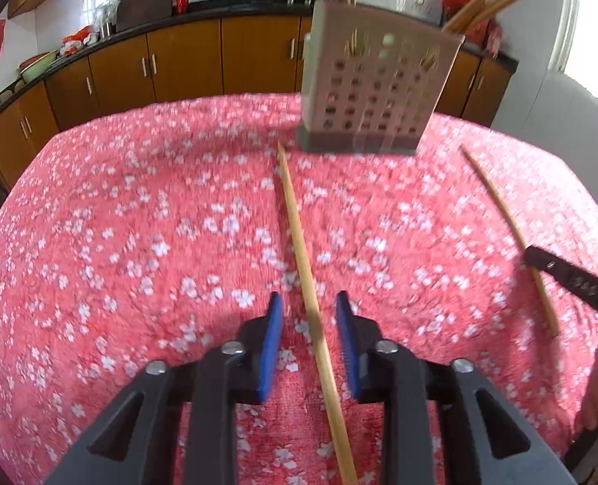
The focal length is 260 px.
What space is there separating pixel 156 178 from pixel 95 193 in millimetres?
70

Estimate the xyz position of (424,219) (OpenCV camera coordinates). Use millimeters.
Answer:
(101, -18, 188)

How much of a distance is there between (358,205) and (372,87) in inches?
4.14

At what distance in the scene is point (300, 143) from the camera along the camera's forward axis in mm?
237

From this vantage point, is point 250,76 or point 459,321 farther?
point 250,76

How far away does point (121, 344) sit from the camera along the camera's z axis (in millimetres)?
113

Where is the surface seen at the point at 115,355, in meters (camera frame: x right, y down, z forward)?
(-0.106, 0.065, 0.108)

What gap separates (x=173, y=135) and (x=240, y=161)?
10.3 cm

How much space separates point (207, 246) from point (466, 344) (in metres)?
0.18

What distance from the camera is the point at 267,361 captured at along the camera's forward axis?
0.254 ft

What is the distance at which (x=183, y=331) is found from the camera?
124mm

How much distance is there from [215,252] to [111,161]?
0.19 m

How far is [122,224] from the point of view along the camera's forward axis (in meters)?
0.17

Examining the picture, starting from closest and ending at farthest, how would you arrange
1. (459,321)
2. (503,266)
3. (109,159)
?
(459,321), (503,266), (109,159)

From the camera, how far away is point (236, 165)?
0.700ft

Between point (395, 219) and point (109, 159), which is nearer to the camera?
point (395, 219)

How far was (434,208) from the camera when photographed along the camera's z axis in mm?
197

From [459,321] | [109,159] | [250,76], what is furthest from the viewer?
[250,76]

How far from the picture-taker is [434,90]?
183 millimetres

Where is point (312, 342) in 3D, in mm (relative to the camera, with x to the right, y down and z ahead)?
(7, 53, 128)

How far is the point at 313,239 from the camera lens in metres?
0.17

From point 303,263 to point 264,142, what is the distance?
14.3cm

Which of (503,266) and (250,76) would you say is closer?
(503,266)
